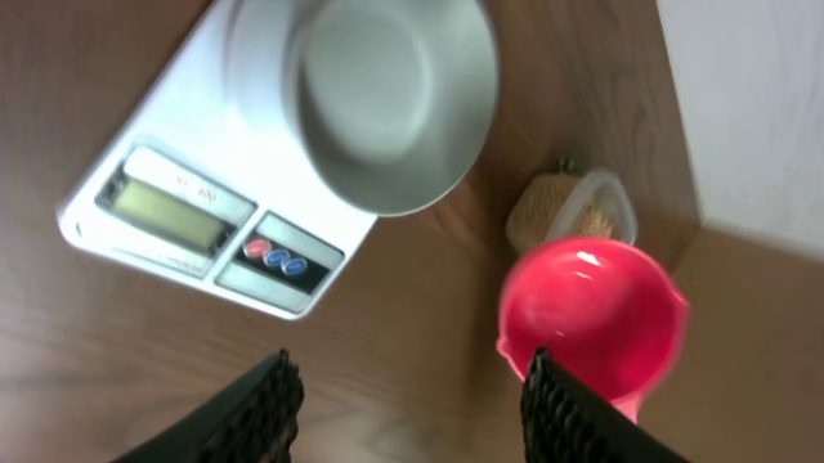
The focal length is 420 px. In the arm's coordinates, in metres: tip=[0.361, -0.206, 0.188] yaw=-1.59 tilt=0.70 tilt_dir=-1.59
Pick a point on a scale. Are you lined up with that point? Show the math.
Scale: at (204, 205)
Where the gripper would land if lowered straight down: (197, 181)
Gap right in the image ~ 0.000 m
Gap up in the image ~ -0.015 m
Image right, in the arm's axes = (cos(yaw), sin(yaw)) = (cos(-1.59), sin(-1.59)) = (-0.019, -1.000)
Image up, in the arm's axes = (-sin(yaw), cos(yaw)) = (1.000, -0.019)
Move = gap right * image right + gap up * image up = 0.000 * (-0.019, -1.000) + (-0.015) * (1.000, -0.019) = (-0.015, 0.000) m
Target = tip + move = (0.361, -0.206) + (-0.015, 0.000) = (0.346, -0.206) m
Length of the move = sqrt((-0.015)**2 + 0.000**2) = 0.015 m
Lined up (within 0.02 m)? 0.015 < 0.02, so yes
